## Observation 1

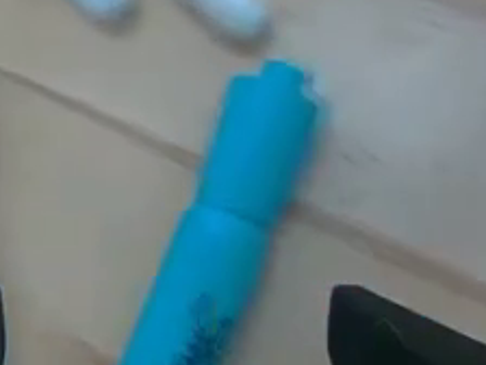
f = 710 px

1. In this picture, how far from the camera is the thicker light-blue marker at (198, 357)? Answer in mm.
122
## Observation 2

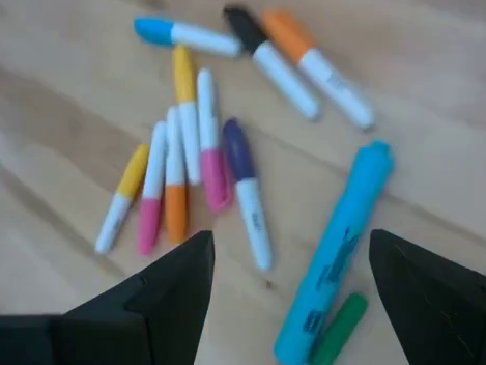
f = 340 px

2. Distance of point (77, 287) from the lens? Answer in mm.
271
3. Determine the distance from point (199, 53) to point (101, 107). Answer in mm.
95
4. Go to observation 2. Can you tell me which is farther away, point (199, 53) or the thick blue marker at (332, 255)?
point (199, 53)
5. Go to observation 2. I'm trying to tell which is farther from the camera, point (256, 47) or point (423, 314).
point (256, 47)
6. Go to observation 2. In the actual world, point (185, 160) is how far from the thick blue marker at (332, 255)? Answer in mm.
111
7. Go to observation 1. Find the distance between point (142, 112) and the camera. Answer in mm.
144
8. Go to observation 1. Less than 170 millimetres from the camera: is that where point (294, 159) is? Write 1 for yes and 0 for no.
1
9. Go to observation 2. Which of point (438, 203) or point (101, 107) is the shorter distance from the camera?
point (438, 203)
